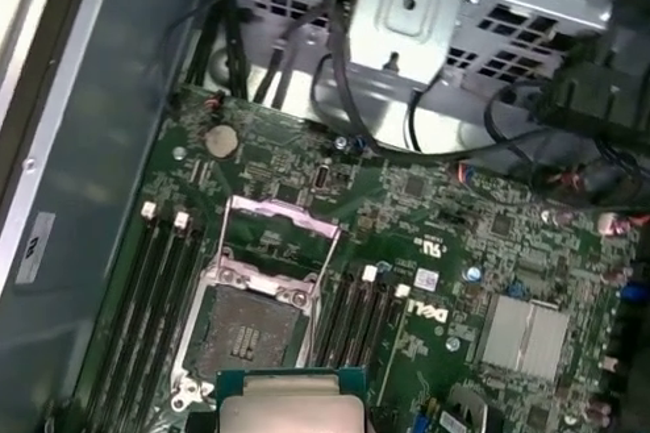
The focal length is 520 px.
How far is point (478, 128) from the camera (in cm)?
34.1
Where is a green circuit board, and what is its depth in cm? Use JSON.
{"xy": [459, 250], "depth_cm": 32.1}
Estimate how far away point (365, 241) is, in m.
0.321
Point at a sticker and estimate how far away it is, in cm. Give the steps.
Pixel: (33, 253)
Endpoints: (23, 283), (46, 213)
Apparent size = √((46 - 23)² + (283 - 213)²) = 74 px
Actual size ≈ 3.0 cm
Depth = focal length · actual size / apparent size = 520 · 3.0 / 74 = 21.1 cm
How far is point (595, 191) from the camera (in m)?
0.320
